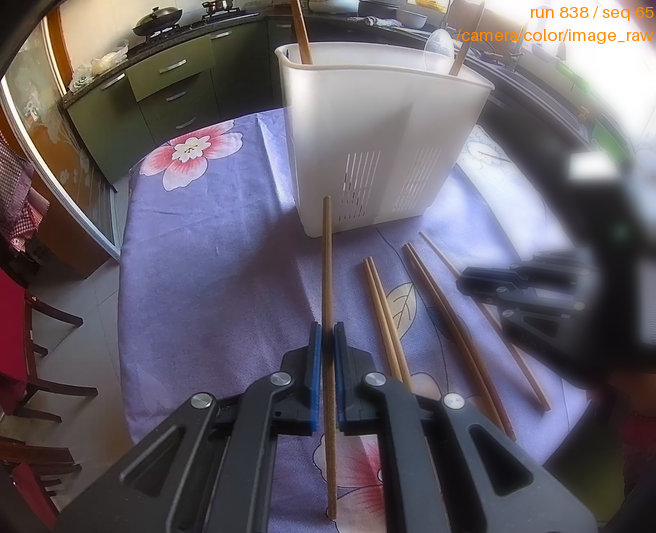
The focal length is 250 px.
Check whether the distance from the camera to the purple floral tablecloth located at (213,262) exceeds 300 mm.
no

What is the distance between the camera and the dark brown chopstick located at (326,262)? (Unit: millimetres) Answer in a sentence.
Along the camera's viewing axis, the dark brown chopstick located at (326,262) is 142 mm out.

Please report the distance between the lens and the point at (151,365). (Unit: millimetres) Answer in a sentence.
In camera coordinates, the point at (151,365) has a depth of 170 mm.

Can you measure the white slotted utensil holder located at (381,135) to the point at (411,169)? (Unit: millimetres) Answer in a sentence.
Between the white slotted utensil holder located at (381,135) and the point at (411,169), the distance is 48 mm.

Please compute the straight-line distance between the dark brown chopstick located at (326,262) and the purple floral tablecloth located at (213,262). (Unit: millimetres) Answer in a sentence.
The segment joining the dark brown chopstick located at (326,262) and the purple floral tablecloth located at (213,262) has a length of 129 mm.

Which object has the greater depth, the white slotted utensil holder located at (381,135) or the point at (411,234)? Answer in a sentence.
Between the point at (411,234) and the white slotted utensil holder located at (381,135), the one that lies farther from the camera is the point at (411,234).

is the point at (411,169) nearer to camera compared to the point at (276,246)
yes

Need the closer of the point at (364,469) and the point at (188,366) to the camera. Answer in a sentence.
Between the point at (188,366) and the point at (364,469), the nearer to the camera turns out to be the point at (364,469).

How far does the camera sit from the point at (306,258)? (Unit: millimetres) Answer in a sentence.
The point at (306,258) has a depth from the camera of 223 mm.

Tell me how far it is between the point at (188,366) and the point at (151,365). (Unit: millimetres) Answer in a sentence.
The actual distance between the point at (188,366) and the point at (151,365) is close to 41 mm.

